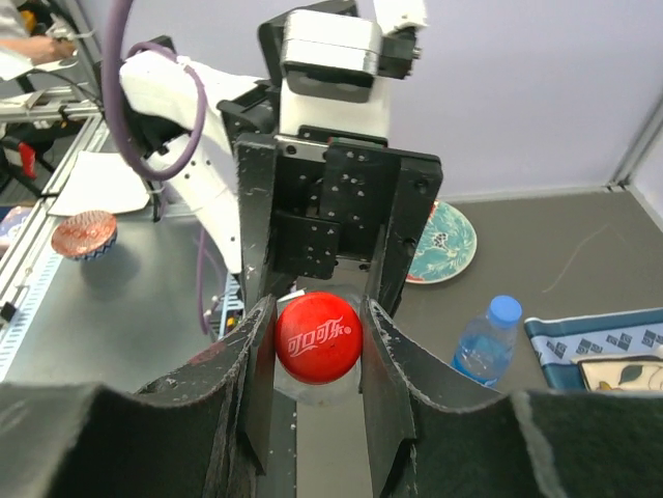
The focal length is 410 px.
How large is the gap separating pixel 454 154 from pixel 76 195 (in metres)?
0.832

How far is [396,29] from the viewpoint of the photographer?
7.03 inches

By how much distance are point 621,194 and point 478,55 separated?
0.447 meters

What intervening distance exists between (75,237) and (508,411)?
90.9 centimetres

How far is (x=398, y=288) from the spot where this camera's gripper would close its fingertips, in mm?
80

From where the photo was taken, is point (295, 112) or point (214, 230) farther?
point (214, 230)

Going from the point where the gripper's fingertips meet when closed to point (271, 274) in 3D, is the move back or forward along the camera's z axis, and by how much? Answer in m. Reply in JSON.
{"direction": "forward", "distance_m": 0.098}

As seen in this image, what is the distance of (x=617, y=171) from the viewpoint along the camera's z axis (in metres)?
0.890

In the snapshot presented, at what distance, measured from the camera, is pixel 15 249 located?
0.821 meters

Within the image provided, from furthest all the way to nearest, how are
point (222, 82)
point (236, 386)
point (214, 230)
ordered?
point (214, 230) → point (222, 82) → point (236, 386)

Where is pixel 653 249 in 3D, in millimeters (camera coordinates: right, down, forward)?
(600, -5, 748)

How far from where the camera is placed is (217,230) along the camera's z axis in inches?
21.75

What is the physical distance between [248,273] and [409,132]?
662mm

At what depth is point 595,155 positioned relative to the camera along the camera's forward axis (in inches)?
33.84

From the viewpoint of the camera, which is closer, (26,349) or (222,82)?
(222,82)

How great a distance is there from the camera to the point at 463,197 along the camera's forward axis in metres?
0.886

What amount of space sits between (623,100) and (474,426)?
96.5 cm

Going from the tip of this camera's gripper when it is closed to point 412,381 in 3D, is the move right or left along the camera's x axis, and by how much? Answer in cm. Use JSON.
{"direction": "right", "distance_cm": 1.9}

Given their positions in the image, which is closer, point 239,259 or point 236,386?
point 236,386

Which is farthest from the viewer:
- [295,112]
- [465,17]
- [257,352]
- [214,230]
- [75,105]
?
[75,105]

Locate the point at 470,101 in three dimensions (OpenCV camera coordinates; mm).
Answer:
(261, -282, 755)

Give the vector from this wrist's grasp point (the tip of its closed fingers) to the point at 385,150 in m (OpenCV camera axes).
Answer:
(0.032, -0.072, 0.061)

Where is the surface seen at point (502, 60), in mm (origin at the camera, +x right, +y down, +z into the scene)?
(299, -333, 700)

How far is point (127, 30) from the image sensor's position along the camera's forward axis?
623 mm

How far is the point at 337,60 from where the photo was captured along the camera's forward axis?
169mm

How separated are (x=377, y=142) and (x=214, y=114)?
0.205 m

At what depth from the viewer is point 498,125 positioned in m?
0.795
